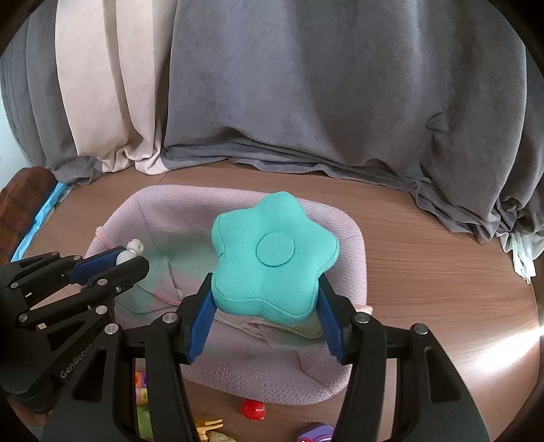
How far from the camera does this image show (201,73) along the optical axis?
237 millimetres

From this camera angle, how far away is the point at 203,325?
0.265ft

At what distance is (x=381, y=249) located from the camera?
27.1 centimetres

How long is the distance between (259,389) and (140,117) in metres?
0.44

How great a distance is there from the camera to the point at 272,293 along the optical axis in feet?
0.32

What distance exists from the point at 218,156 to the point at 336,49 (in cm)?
31.3

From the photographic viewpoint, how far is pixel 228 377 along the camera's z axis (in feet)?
0.29

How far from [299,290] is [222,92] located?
295 mm

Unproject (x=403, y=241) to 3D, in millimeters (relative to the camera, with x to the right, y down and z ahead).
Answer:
(215, 33, 276)

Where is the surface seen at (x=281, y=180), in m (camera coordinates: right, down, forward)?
(0.028, -0.075, 0.383)

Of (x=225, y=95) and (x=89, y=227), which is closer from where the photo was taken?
(x=225, y=95)

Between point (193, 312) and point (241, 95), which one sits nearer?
point (193, 312)

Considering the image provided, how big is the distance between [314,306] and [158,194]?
0.586 feet

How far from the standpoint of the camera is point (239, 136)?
1.250 ft

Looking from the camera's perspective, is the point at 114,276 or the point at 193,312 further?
the point at 114,276

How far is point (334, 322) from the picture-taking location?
74 mm

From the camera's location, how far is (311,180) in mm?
382

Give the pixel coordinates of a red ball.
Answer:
[253,409]

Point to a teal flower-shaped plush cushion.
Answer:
[275,258]
